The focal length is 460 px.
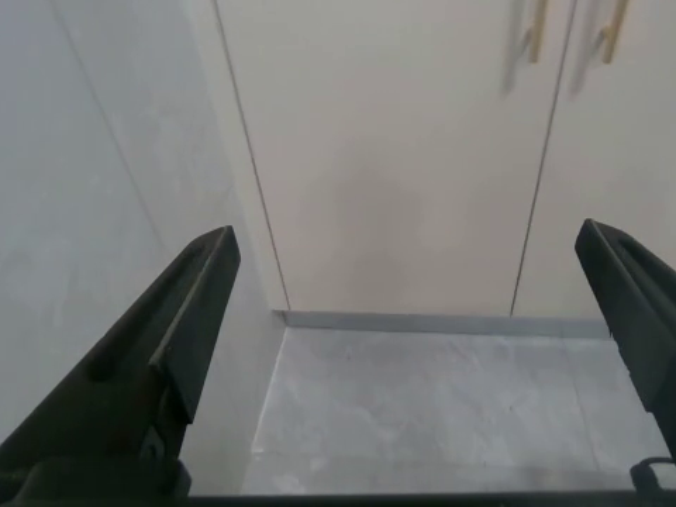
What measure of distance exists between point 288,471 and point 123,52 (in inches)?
24.11

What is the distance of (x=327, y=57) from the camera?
21.27 inches

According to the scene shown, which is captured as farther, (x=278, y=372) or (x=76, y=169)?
(x=278, y=372)

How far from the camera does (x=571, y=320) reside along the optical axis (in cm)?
84.7

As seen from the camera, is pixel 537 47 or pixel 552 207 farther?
pixel 552 207

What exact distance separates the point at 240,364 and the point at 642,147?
0.642m

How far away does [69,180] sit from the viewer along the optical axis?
40.1 cm

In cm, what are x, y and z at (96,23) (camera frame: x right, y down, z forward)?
(-21.2, -20.2, 42.1)

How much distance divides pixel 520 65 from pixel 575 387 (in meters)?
0.572

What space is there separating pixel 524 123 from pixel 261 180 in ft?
1.184

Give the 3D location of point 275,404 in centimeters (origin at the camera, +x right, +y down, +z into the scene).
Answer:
(-10.9, 26.4, 80.9)

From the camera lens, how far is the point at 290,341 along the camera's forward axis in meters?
0.898

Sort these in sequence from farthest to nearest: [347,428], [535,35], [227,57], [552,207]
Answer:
[347,428] → [552,207] → [227,57] → [535,35]

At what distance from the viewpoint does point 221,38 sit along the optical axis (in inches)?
21.39

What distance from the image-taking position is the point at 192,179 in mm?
566

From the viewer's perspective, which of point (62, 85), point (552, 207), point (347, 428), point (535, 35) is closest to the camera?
point (62, 85)

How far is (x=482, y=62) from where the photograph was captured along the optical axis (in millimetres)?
520

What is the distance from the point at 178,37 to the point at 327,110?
18.3 centimetres

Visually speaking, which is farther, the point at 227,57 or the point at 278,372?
the point at 278,372

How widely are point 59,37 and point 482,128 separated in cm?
44.5

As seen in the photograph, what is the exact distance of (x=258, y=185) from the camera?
66.7cm

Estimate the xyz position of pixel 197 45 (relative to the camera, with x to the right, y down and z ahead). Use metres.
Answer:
(-0.164, -0.244, 0.554)

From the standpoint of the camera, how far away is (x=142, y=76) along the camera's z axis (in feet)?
1.568
